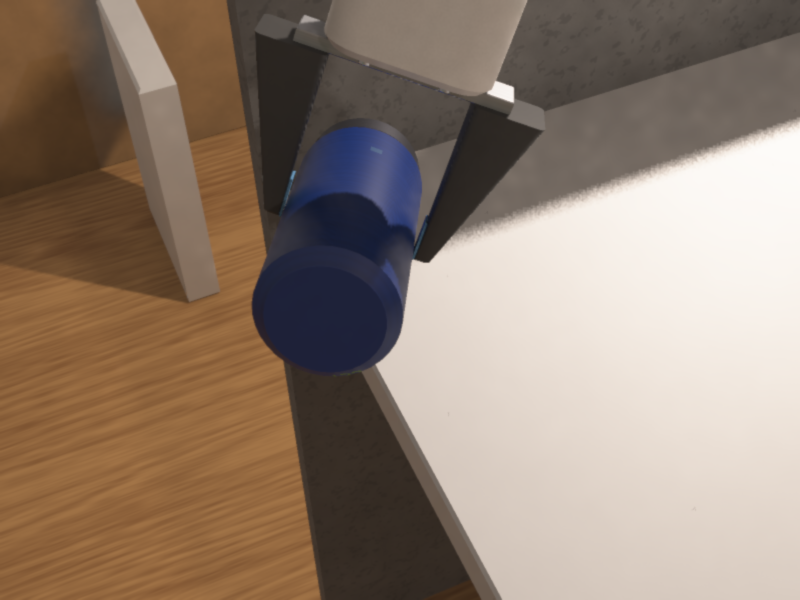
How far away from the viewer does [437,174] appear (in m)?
0.722

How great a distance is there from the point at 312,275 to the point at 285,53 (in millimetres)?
93

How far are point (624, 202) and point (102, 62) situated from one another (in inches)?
40.83

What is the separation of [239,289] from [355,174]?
103.0cm

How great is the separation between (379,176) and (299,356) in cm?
9.5

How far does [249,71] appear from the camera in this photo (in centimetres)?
63.8

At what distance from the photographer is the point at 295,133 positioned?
48.5 centimetres

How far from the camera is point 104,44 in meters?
1.529

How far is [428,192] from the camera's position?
71.2 centimetres

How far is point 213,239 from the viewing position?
1.575 meters

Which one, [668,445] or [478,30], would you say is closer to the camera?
[478,30]

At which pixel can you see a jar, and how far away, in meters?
[342, 252], 0.444 meters

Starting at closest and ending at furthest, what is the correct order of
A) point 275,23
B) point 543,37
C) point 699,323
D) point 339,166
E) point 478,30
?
1. point 478,30
2. point 275,23
3. point 339,166
4. point 699,323
5. point 543,37

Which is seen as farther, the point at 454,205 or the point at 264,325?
the point at 454,205

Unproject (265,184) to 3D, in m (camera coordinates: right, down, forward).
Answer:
(-0.059, -0.051, 0.502)

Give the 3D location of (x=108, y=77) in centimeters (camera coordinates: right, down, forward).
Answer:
(-40.1, -30.6, 156.7)

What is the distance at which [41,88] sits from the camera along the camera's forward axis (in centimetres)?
153.6

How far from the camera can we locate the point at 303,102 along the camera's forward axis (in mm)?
476
